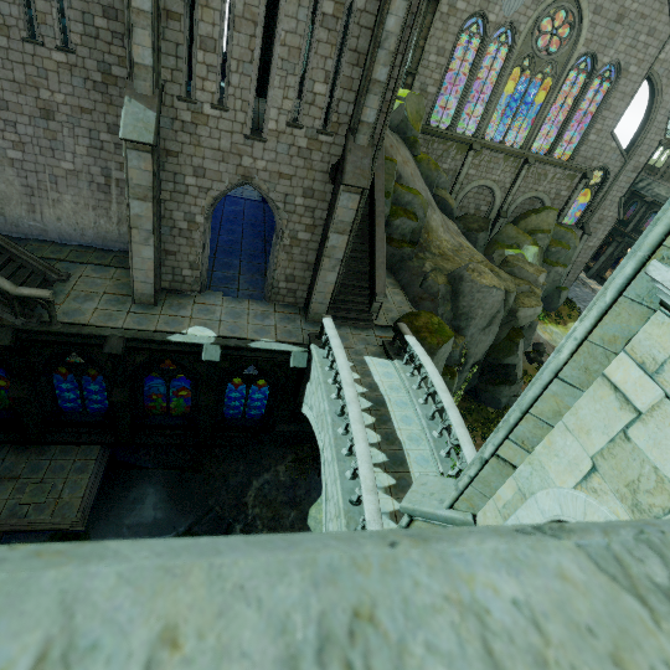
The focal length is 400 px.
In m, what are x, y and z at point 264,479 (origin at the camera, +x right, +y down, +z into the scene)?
(-2.99, 6.11, 17.26)

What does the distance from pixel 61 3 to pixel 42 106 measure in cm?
335

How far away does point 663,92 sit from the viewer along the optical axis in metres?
28.6

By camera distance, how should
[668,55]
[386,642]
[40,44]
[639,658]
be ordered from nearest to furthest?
1. [386,642]
2. [639,658]
3. [40,44]
4. [668,55]

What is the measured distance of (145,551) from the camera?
271 mm

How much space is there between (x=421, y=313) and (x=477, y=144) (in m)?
18.2

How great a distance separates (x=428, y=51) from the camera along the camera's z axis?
24.8m

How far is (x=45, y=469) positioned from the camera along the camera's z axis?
51.6ft

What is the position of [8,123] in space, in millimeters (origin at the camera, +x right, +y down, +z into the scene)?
(-11809, -7672, 13983)

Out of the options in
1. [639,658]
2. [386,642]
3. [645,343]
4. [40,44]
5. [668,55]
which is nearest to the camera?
[386,642]

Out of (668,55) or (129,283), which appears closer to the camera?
(129,283)

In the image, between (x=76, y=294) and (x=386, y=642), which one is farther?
(x=76, y=294)

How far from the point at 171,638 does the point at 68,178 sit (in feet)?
63.5

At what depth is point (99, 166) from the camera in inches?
601

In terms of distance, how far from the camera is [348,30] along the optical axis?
441 inches

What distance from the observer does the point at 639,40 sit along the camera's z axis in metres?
26.2

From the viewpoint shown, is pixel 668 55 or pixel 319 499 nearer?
pixel 319 499

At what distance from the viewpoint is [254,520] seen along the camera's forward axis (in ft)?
53.5

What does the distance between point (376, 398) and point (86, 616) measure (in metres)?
13.6

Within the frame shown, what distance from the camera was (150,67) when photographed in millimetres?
10684

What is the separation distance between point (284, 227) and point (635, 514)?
1368 centimetres

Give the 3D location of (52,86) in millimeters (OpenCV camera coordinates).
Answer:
(-9973, -8818, 13613)

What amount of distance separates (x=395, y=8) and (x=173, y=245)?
10438 millimetres
